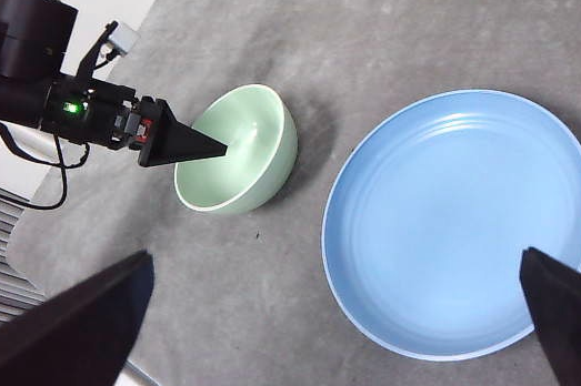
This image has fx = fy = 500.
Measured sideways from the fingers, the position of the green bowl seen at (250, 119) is 9.3 cm left.
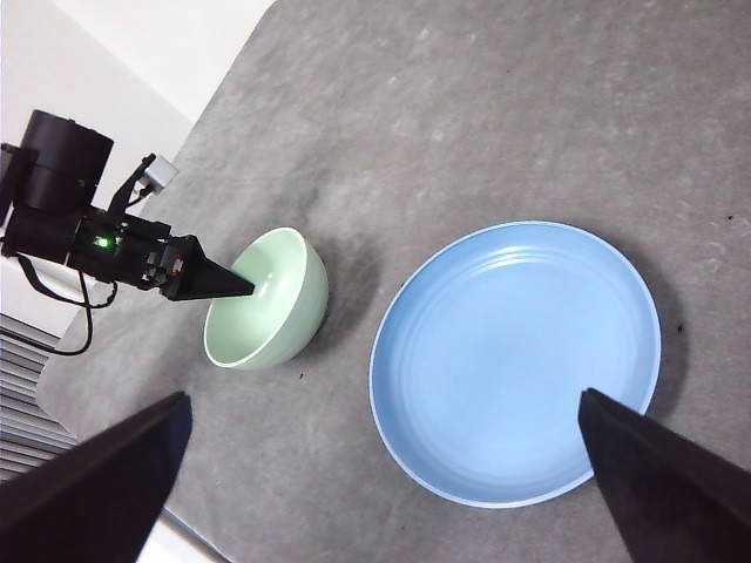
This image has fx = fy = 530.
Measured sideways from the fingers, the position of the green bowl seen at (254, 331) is 12.6 cm left.
